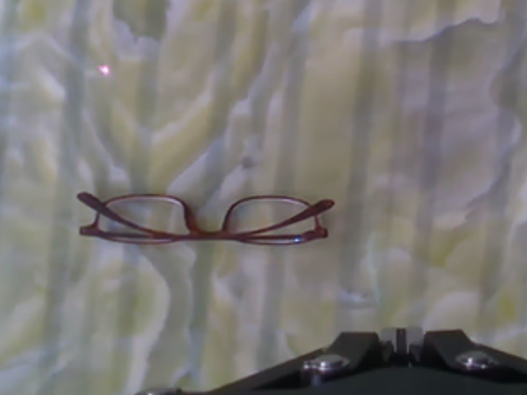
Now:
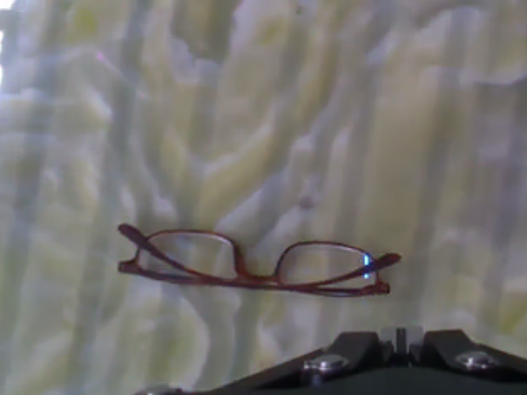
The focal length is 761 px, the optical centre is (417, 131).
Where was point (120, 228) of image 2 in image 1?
[80, 196]
